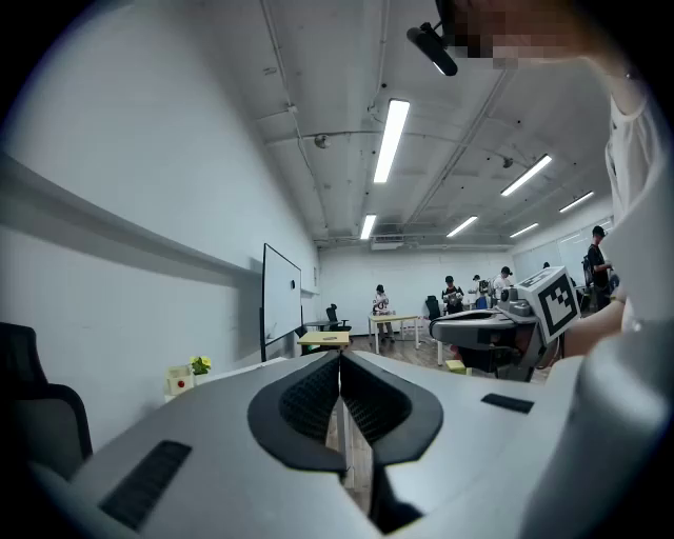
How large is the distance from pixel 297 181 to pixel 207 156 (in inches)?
82.72

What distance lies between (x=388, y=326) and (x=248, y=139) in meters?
5.048

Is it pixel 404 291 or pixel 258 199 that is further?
pixel 404 291

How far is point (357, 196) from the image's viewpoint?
3.604m

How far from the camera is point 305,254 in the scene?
4.113 meters

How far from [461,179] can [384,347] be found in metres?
4.756

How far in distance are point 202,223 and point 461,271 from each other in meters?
7.481

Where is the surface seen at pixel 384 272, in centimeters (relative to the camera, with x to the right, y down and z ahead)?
(181.6, 7.4, 586.8)

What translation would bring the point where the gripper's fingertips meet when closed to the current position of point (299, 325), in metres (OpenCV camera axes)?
(-0.612, 0.848, 2.337)

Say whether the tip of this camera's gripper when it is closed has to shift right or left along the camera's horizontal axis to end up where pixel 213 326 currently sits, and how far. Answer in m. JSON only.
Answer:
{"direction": "left", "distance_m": 0.993}

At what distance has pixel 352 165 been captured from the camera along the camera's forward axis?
2686 mm

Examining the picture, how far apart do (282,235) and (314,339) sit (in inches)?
65.69

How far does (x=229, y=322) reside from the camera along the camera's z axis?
1243 millimetres

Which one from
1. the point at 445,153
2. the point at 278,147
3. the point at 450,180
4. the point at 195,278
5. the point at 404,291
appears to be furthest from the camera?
the point at 404,291

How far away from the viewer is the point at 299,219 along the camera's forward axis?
361.4cm

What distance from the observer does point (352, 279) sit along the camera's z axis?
593.3 centimetres

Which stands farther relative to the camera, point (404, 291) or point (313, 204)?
point (404, 291)

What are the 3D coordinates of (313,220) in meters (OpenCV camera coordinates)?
(-0.652, -1.369, 4.223)

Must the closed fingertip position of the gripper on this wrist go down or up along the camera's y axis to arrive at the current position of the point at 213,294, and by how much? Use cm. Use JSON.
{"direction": "down", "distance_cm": 14.2}

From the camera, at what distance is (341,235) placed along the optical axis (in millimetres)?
5520

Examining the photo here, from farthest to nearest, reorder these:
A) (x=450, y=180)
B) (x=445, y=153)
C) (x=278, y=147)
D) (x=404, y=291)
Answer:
(x=404, y=291) → (x=450, y=180) → (x=445, y=153) → (x=278, y=147)

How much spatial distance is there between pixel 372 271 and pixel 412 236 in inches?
77.19

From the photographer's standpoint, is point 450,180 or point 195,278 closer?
point 195,278

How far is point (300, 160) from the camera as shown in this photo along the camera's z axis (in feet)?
7.334

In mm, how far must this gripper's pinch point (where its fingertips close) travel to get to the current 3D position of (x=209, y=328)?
1388

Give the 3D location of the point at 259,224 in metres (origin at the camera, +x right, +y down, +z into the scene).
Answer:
(-0.889, -0.523, 1.681)

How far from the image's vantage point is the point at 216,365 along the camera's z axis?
38.43 inches
